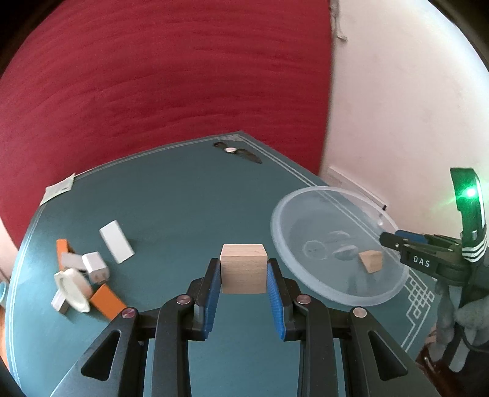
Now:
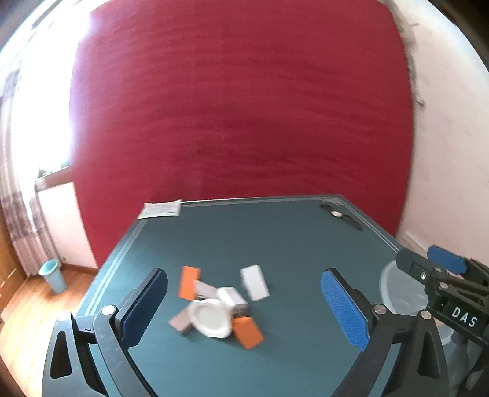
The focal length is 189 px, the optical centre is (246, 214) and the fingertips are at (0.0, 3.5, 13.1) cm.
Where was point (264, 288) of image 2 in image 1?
[127, 245]
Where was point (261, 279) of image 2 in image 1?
[122, 236]
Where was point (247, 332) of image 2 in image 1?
[106, 301]
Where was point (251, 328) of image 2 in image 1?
[110, 295]
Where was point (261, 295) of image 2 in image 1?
[125, 255]
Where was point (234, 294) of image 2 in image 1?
[96, 260]
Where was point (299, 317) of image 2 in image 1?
[166, 275]
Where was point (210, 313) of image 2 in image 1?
[70, 285]
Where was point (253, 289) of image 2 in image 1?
[115, 249]
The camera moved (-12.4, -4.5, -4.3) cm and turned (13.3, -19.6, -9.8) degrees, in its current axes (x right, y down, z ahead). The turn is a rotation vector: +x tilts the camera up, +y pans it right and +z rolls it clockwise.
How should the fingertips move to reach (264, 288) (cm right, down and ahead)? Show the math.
In image 1: (127, 245)
Lens distortion: too large to triangulate
Estimated depth ≈ 30.5 cm
Right of the camera ≈ 3.2 cm
Down from the camera ≈ 12.5 cm
Offset = (right, down, depth) - fingertips = (3.2, 12.5, 30.5) - (0.0, 3.5, 13.1) = (3.2, 9.0, 17.4) cm
Between the fingers? no
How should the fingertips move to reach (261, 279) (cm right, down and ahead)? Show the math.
In image 1: (122, 236)
Lens distortion: too large to triangulate
Estimated depth ≈ 30.9 cm
Right of the camera ≈ 2.7 cm
Down from the camera ≈ 11.0 cm
Offset = (right, down, depth) - fingertips = (2.7, 11.0, 30.9) - (0.0, 3.5, 13.1) = (2.7, 7.5, 17.8) cm
Between the fingers? no
